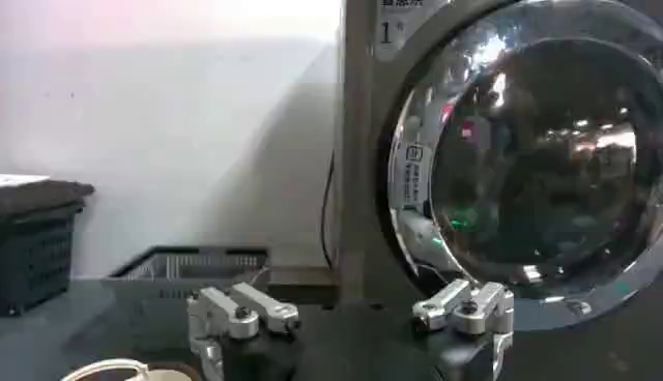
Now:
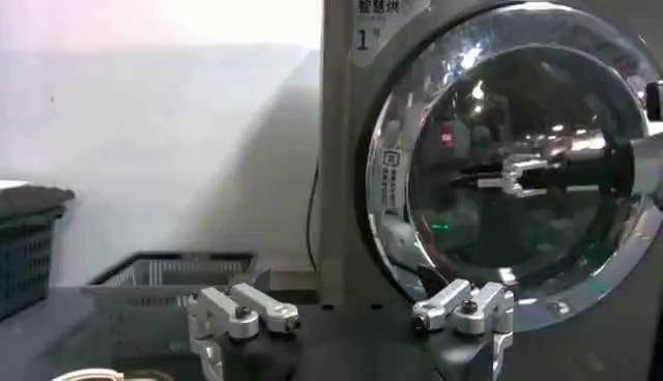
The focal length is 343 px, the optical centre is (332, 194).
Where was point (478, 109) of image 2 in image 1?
[500, 103]
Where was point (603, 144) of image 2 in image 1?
[632, 139]
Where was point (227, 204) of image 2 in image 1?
[242, 199]
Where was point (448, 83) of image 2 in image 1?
[469, 77]
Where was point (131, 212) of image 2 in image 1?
[148, 207]
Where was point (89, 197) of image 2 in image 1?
[107, 192]
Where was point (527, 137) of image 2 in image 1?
[550, 132]
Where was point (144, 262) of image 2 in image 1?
[161, 256]
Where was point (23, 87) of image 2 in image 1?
[45, 84]
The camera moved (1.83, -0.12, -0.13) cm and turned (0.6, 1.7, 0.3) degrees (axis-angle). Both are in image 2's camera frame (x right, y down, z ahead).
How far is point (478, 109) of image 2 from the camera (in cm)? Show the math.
Same point in image 1: (500, 103)
Lens distortion: small
With the camera's turn undone = (500, 103) rotated by (-0.6, -1.7, -0.3) degrees = (487, 107)
Disparity in x = 487 − 478 = 9 px, too small to triangulate
Depth ≈ 58.4 cm
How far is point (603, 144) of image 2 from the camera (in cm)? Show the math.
Same point in image 1: (632, 139)
Lens distortion: small
With the camera's turn undone = (632, 139) rotated by (-0.6, -1.7, -0.3) degrees = (614, 142)
Disparity in x = 614 − 603 = 11 px
Pixels from centre = 614 − 332 = 282 px
Depth = (focal length × move right − pixels from centre × move ahead) / disparity = (343 × 1.83 − 282 × (-0.13)) / 11 = (627.69 − (-36.66)) / 11 = 664.35 / 11 = 60.4 cm
